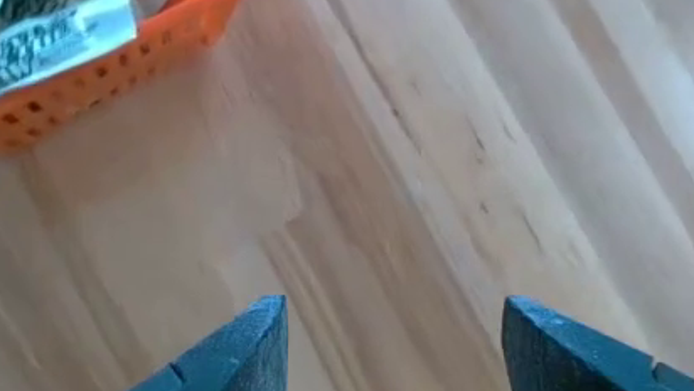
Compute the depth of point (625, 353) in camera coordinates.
0.078 m
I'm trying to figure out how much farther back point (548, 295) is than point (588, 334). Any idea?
0.131 m
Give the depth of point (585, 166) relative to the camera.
0.231 m
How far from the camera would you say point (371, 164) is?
0.213 m
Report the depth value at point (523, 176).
0.224 m
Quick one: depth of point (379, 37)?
0.224 m
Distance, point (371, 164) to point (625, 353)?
0.143 m
